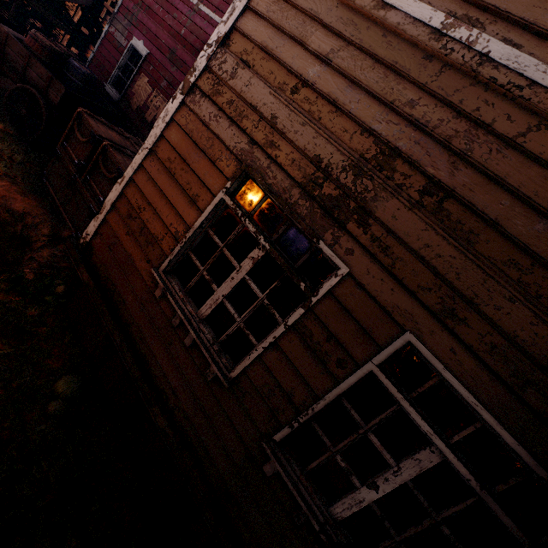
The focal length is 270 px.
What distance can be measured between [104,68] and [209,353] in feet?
34.3

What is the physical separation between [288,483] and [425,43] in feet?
11.4

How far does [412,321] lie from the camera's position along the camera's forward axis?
193 cm

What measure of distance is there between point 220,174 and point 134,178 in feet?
4.11

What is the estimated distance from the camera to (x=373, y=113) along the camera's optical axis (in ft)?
6.95

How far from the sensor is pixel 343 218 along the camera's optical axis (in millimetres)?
2170

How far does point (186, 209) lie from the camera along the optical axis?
290cm

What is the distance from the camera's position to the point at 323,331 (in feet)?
7.25

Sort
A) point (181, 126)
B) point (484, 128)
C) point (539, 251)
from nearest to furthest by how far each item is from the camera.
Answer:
point (539, 251) → point (484, 128) → point (181, 126)

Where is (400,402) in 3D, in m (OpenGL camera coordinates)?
(0.88, -0.89, -1.90)

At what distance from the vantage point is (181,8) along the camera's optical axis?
720cm

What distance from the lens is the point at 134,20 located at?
26.3 ft

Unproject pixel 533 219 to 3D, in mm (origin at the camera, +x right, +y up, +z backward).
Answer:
(1590, 334, -1682)

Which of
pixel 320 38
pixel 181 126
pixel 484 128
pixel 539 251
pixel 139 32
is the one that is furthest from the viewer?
pixel 139 32

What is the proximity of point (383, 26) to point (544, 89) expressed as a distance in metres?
1.22

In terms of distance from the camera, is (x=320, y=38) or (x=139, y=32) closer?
(x=320, y=38)

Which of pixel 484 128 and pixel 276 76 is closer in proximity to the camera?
pixel 484 128

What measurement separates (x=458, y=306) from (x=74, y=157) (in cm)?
660

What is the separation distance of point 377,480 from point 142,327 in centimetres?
265

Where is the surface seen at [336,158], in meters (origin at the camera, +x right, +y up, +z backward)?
(0.51, 0.93, -2.21)

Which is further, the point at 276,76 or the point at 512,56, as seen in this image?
the point at 276,76

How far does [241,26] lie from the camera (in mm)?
2703

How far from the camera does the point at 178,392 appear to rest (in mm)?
2814
